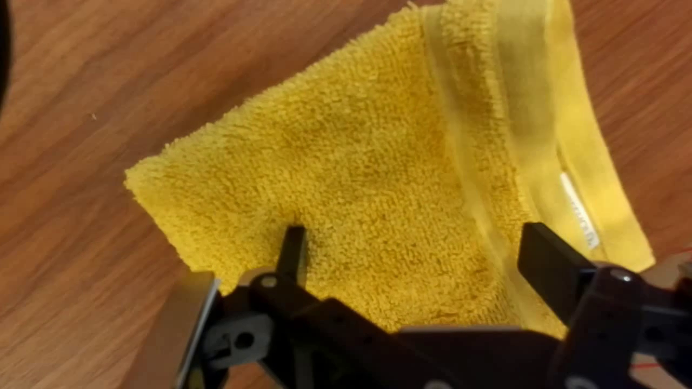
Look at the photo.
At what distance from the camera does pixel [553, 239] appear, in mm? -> around 141 mm
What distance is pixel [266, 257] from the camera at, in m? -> around 0.162 m
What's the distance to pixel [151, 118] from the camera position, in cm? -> around 15.9 cm
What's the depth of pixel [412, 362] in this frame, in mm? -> around 74 mm
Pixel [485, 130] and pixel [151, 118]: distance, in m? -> around 0.131 m
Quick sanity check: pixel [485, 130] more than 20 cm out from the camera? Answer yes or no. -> no
